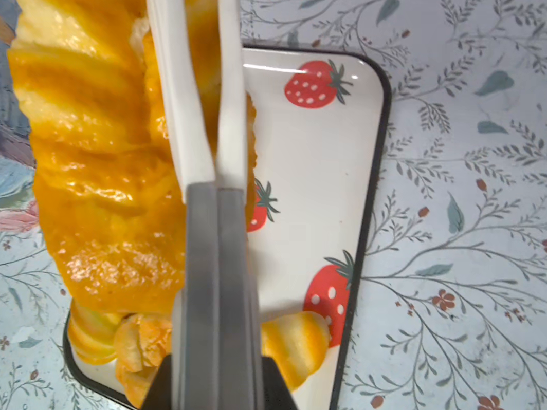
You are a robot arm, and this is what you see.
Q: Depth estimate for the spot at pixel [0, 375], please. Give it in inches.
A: Looks like 14 in.
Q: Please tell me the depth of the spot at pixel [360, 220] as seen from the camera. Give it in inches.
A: Looks like 13 in.
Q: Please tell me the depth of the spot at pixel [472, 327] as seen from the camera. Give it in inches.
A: 12 in from the camera.
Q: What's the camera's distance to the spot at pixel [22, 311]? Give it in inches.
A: The camera is 14 in from the spot at pixel [22, 311].
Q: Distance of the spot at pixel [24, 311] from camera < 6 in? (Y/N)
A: N
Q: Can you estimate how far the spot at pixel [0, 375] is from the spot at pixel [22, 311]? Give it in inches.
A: Around 3 in.
